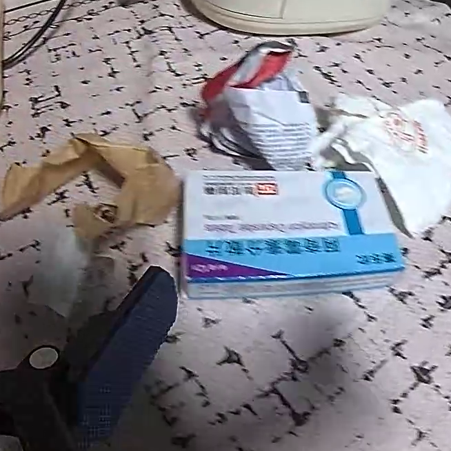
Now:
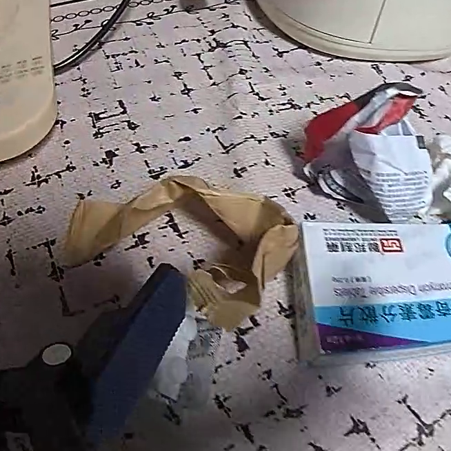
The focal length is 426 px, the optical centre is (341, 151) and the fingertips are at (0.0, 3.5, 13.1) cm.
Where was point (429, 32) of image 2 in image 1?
[341, 5]
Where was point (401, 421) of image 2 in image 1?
[275, 355]
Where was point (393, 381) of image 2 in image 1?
[270, 316]
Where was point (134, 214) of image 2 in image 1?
[50, 171]
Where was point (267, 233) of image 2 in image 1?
[141, 173]
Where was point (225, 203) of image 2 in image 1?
[117, 154]
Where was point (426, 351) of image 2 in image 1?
[299, 287]
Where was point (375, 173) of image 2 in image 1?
[252, 124]
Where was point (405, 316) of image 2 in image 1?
[272, 250]
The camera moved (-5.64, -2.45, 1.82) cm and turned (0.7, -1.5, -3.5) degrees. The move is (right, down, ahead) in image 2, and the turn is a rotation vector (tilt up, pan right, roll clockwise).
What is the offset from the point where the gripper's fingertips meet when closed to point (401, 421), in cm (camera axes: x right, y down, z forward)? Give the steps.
Same point in image 1: (275, 355)
Lens distortion: too large to triangulate
Depth ≈ 15.5 cm
Right of the camera ≈ 2.6 cm
Down from the camera ≈ 11.6 cm
From the fingertips = (right, down, depth) - fingertips = (2.6, 11.6, 15.5) - (0.0, 3.5, 13.1) = (2.6, 8.1, 2.4) cm
Is that point where the fingertips would close? no
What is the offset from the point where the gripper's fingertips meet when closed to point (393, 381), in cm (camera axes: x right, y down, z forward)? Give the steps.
Same point in image 1: (270, 316)
Lens distortion: too large to triangulate
Depth ≈ 16.9 cm
Right of the camera ≈ 2.3 cm
Down from the camera ≈ 10.3 cm
From the fingertips = (right, down, depth) - fingertips = (2.3, 10.3, 16.9) - (0.0, 3.5, 13.1) = (2.3, 6.8, 3.8) cm
Is that point where the fingertips would close? no
